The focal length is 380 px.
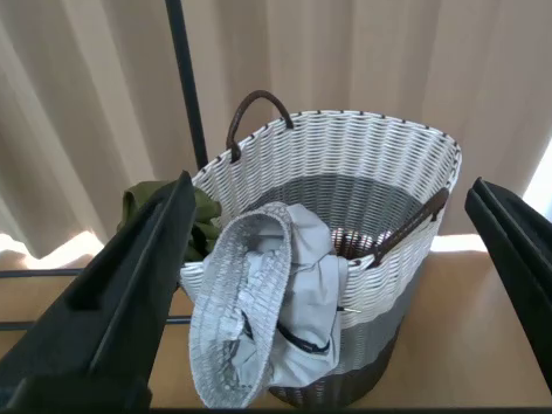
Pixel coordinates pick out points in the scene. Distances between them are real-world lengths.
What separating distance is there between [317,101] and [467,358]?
63.8cm

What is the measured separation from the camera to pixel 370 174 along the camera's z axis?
2.488ft

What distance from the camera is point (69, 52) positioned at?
72.8 centimetres

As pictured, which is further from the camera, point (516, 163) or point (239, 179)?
point (516, 163)

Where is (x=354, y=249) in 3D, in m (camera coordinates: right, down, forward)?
(0.174, 0.094, 0.820)

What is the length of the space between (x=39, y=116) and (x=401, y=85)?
2.516 feet

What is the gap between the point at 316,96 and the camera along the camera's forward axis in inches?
32.98

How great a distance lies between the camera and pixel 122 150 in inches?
35.01

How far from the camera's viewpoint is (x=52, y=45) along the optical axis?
71.0cm

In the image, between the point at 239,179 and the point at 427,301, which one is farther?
the point at 427,301

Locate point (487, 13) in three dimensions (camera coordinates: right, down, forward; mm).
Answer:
(410, -376, 698)

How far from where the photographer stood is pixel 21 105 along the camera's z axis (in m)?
0.801

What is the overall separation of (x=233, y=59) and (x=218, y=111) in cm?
12.3

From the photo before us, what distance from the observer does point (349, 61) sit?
792 millimetres

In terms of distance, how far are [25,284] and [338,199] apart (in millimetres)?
753

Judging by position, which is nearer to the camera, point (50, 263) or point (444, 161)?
point (444, 161)

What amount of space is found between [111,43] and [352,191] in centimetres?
55.1

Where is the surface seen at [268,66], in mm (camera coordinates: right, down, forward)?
(-14, -290, 781)

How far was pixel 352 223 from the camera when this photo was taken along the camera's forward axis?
2.646 ft

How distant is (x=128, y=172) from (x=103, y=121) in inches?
5.64

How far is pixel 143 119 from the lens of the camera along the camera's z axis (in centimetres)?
84.0
